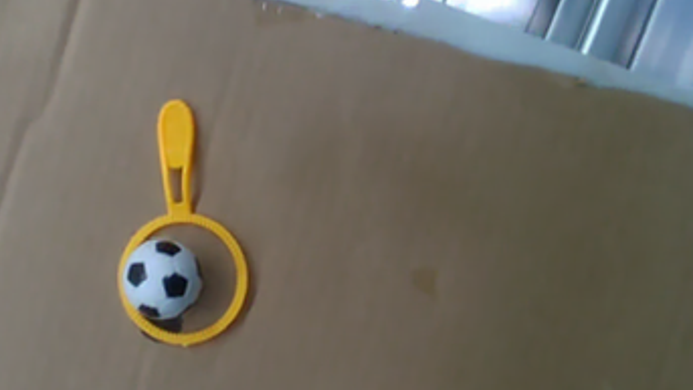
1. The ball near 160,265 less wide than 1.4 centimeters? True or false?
false
